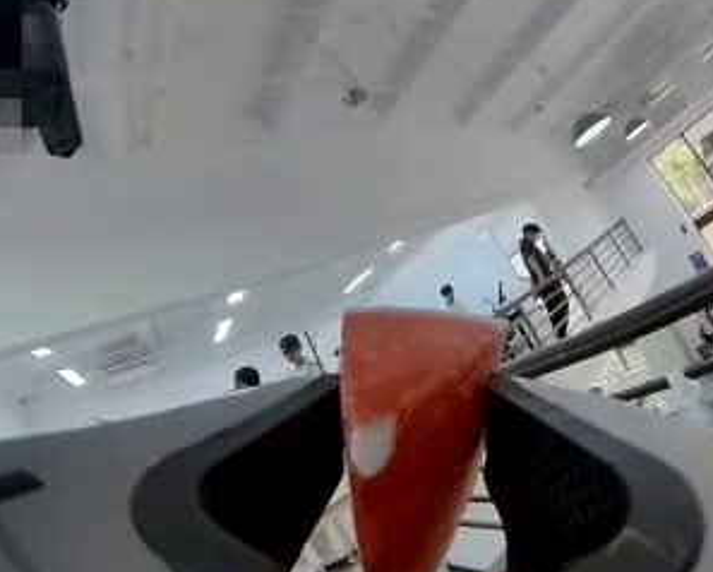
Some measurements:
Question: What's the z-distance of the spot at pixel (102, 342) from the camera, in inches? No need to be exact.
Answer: approximately 221 in

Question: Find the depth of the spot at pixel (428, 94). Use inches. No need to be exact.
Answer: approximately 153 in

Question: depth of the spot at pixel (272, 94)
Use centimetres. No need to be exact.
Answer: approximately 288 cm

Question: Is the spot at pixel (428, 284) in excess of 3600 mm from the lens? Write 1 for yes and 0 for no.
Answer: 1

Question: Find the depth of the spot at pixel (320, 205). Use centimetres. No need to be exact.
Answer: approximately 321 cm

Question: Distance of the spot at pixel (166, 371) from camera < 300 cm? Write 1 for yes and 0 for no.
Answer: 0

